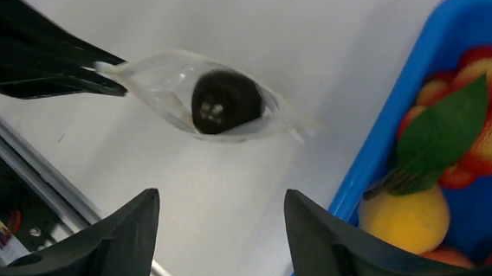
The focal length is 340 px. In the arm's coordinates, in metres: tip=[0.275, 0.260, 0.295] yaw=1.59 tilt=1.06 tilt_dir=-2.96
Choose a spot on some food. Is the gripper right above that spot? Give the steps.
Food: at (412, 222)
Going straight down, the gripper lands at: (287, 203)
Error right in the picture ~ 0.120 m
Error up in the picture ~ -0.020 m
Picture right, in the arm's axes = (cos(yaw), sin(yaw)) = (cos(1.59), sin(1.59)) = (-0.019, 1.000)
Picture up, in the arm's axes = (-sin(yaw), cos(yaw)) = (-1.000, -0.019)
Move = error right * picture right + error up * picture up = 0.120 * (-0.019, 1.000) + (-0.020) * (-1.000, -0.019) = (0.018, 0.120) m
New position = tip + move = (0.275, 0.260) + (0.018, 0.120) = (0.293, 0.380) m
Length of the move = sqrt(0.018**2 + 0.120**2) = 0.121 m
Lined up (within 0.02 m)? 0.121 >= 0.02, so no
